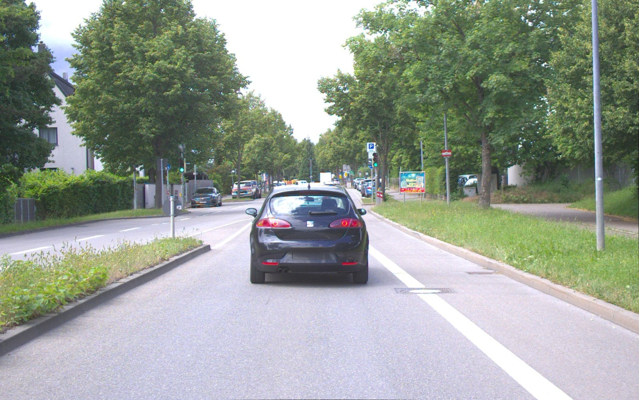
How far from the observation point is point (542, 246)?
21.3 m

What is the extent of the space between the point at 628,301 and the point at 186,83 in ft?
146

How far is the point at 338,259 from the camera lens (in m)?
15.5

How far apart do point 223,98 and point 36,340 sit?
50026 mm

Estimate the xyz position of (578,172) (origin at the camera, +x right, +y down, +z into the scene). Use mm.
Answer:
(15586, -1388, 67946)

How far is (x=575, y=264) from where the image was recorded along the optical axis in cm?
1729

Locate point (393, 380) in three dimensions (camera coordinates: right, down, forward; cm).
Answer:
(60, 143, 893)

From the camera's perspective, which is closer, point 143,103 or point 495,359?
point 495,359

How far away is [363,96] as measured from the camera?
72776 mm

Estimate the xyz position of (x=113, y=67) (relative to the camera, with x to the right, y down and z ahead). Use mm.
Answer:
(-10386, -6524, 58225)

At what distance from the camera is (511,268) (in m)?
18.7

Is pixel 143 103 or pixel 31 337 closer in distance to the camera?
pixel 31 337

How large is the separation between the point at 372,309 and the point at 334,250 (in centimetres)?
207

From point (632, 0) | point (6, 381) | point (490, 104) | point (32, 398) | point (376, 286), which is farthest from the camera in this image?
point (490, 104)

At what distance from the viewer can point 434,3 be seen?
44849 millimetres

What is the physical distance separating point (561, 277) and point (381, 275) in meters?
3.47

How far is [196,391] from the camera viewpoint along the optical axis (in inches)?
328

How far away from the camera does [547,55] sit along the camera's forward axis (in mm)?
41365

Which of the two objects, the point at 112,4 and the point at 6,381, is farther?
the point at 112,4

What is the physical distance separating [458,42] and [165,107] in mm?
19925

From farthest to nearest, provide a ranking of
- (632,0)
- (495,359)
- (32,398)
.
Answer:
(632,0), (495,359), (32,398)

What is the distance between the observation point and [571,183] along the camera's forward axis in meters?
64.3

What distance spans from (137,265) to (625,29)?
2496 cm
